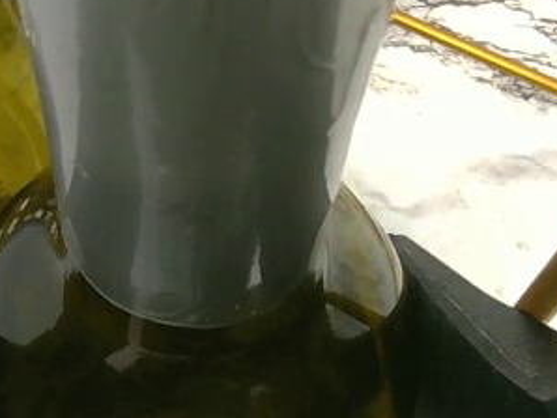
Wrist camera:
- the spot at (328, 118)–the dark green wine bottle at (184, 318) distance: 3.7 cm.
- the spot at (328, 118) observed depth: 7.8 cm.
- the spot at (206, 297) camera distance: 9.6 cm.
